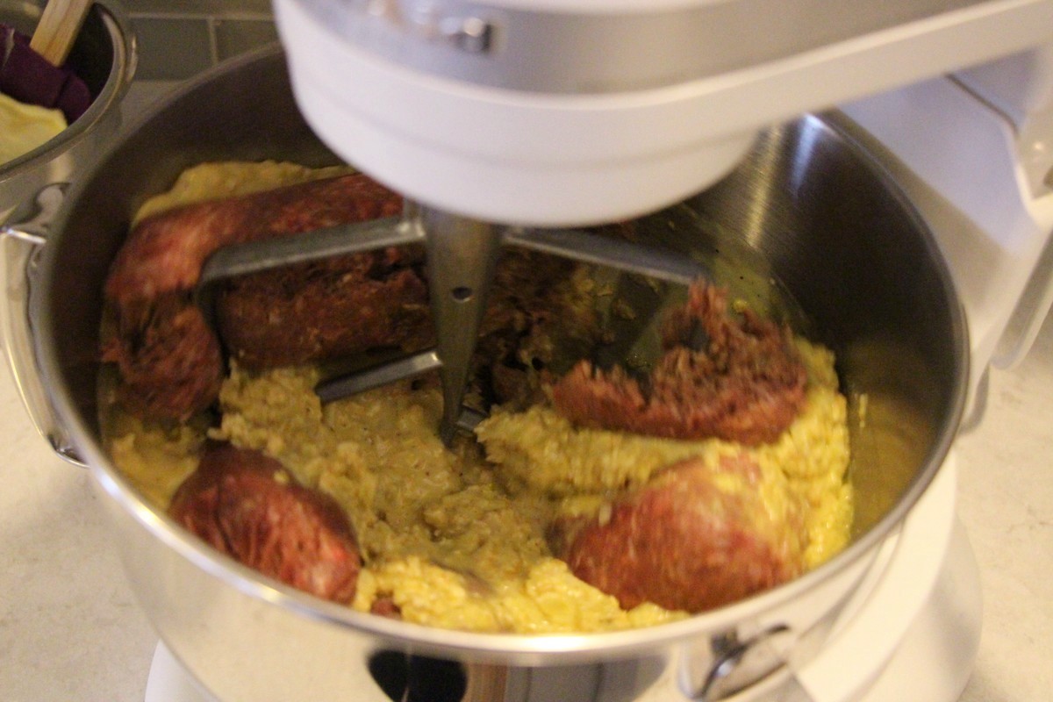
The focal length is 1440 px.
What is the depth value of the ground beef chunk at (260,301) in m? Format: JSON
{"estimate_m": 0.387}
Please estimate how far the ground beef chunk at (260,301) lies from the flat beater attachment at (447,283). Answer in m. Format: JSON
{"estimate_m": 0.068}
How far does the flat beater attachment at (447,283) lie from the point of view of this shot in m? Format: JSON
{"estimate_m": 0.344}
